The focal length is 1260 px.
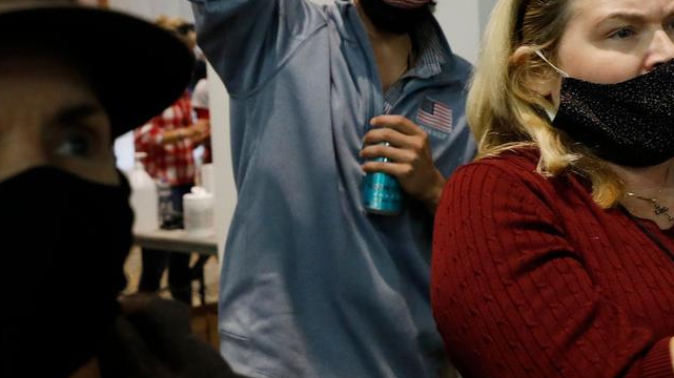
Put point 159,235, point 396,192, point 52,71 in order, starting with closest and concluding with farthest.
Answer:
1. point 52,71
2. point 396,192
3. point 159,235

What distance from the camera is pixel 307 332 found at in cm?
254

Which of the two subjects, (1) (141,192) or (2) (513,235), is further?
(1) (141,192)

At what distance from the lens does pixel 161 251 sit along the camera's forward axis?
7196mm

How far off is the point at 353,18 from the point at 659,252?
1.03m

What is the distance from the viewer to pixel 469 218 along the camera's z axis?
1.82m

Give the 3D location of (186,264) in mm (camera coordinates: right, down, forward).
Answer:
(-896, 447, 7517)

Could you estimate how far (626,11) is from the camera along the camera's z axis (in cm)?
194

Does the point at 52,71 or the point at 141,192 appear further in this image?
the point at 141,192

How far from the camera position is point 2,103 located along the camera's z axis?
1.04 m

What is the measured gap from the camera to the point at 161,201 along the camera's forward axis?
19.5 ft

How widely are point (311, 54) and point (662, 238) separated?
38.0 inches

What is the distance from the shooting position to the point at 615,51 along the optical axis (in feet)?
6.39

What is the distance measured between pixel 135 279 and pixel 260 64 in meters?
6.19

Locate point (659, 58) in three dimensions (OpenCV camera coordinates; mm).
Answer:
(493, -200, 1923)

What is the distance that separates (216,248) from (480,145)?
10.4 feet

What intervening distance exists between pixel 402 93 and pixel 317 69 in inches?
7.7

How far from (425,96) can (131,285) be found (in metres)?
5.89

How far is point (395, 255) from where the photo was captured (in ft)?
8.47

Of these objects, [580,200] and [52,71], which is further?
[580,200]

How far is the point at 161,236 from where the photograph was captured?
5523mm

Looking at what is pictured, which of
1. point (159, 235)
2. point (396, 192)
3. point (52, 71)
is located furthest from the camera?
point (159, 235)

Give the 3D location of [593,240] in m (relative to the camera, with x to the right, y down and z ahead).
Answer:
(0.37, 0.07, 1.83)
